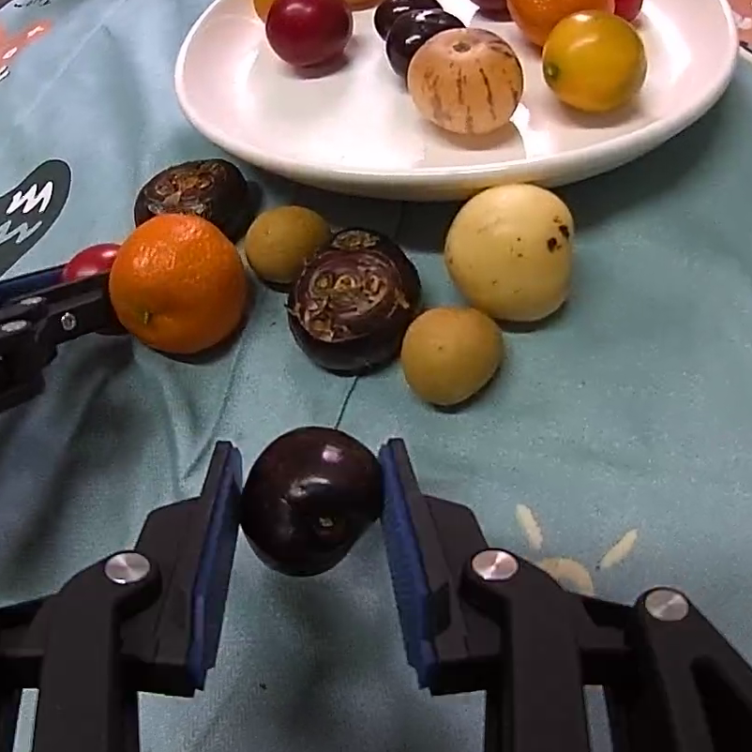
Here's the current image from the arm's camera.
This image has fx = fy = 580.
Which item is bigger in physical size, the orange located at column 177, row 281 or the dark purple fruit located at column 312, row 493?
the orange
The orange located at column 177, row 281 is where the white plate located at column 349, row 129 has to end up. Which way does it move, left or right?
left
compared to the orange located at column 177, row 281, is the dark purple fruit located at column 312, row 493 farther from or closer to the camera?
closer
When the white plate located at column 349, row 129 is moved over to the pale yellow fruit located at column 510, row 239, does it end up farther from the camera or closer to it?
closer
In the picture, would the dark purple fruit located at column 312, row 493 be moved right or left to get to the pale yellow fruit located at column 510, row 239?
right
